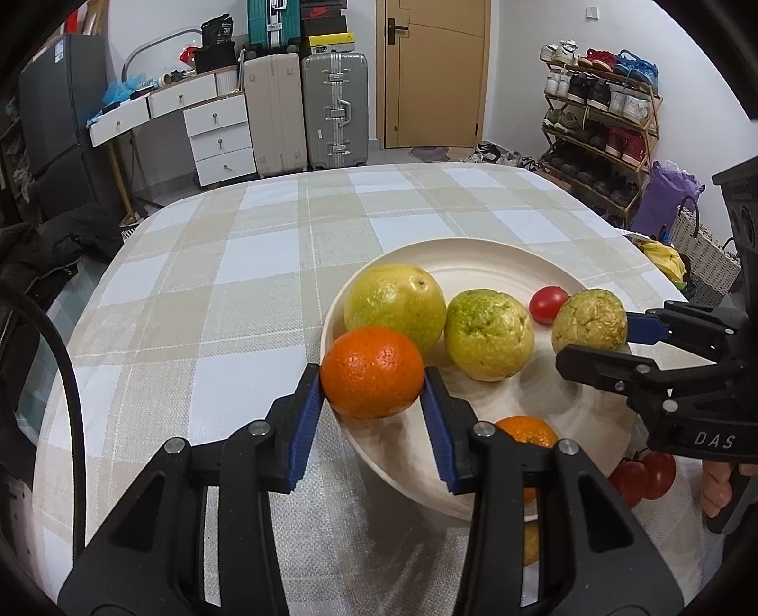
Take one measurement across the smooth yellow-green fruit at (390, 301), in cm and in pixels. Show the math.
Physical span ≈ 5.0 cm
Edge pixels: (350, 288), (445, 320)
Span in pixels = √((445 − 350)² + (320 − 288)²) = 100 px
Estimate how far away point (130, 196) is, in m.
1.64
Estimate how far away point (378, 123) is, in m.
1.95
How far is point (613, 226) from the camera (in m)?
1.07
